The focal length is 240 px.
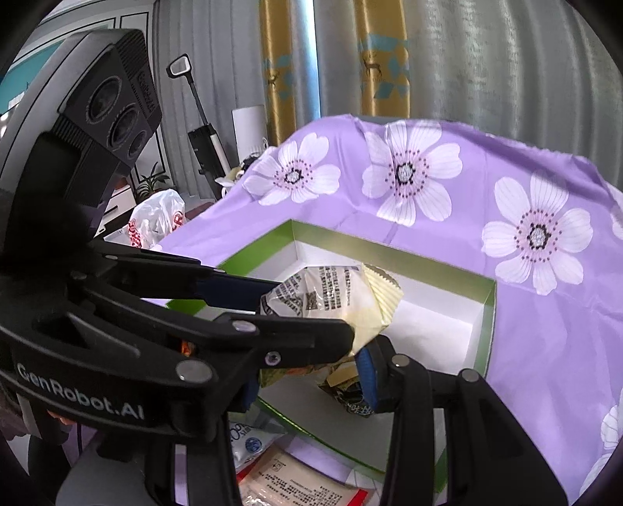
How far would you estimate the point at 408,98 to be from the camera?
73.1cm

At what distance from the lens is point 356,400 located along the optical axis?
0.474 ft

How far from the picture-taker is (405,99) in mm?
732

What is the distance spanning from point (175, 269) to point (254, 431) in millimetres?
127

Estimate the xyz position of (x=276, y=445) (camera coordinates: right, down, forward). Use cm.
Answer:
(-3.0, 15.7, 14.9)

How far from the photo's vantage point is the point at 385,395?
2.45 inches

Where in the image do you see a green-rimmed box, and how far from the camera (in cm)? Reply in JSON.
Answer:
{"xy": [489, 331], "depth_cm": 14.9}

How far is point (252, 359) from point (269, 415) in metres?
0.161

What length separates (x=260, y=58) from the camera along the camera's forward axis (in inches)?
36.86

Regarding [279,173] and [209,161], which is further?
[209,161]

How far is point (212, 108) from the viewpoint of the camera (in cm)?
128.1

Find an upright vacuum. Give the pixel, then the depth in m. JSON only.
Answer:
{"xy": [203, 148], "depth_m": 1.137}

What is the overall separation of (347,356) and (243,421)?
0.153 metres

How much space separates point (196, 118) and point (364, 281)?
6.223 ft

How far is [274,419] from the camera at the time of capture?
0.169m

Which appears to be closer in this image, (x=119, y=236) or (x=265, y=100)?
(x=119, y=236)

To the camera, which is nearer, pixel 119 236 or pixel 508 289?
pixel 508 289

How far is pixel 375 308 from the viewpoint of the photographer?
0.086 metres

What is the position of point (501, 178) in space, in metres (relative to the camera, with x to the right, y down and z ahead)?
(0.343, -0.139, 0.317)

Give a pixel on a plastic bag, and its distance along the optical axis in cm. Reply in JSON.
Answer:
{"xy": [156, 222], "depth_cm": 69.2}
